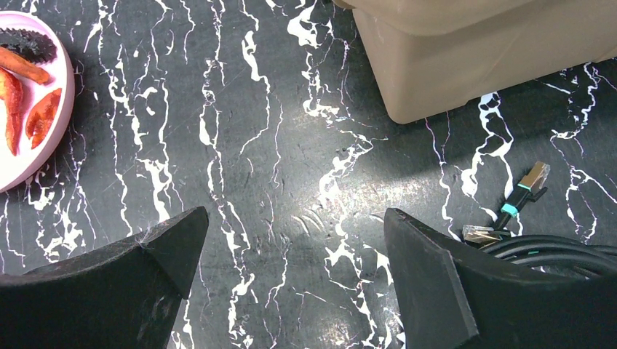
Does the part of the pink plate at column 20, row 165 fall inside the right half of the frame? No.
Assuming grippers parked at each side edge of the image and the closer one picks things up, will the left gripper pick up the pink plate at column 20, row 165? Yes.
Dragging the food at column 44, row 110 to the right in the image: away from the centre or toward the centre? Toward the centre.
